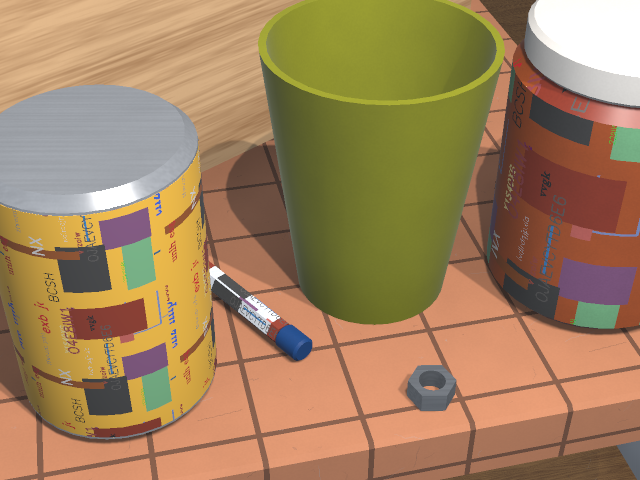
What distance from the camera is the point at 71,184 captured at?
303mm

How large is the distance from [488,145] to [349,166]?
185mm

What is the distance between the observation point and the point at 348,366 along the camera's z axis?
0.396 m

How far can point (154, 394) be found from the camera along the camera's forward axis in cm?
35.4

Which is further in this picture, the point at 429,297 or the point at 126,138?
the point at 429,297

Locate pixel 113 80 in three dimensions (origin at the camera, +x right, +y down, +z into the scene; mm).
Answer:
(-90, -70, 437)

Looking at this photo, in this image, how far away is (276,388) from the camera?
0.387m

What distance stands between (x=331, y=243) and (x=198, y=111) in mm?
129

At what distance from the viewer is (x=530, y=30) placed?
1.205ft

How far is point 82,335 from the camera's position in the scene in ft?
1.080

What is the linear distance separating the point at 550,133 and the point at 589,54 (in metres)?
0.033

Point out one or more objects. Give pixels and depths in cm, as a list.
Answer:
- nut (431,396): 37.2 cm
- can (105,259): 31.1 cm

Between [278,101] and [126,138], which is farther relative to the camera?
[278,101]

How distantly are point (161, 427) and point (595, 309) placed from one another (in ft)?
0.578

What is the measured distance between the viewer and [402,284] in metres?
0.400

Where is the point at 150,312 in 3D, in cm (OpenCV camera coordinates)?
(-5.6, 2.4, 33.2)

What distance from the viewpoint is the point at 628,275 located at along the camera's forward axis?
15.25 inches
